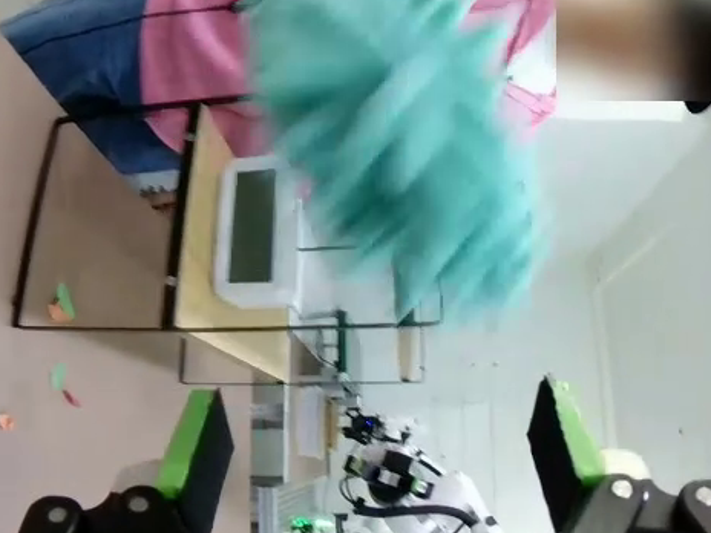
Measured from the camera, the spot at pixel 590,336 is 4.04 m away.
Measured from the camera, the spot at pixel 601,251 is 3.96 m away.
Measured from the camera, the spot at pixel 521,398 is 4.03 m away.
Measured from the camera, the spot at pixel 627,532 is 0.09 m away.
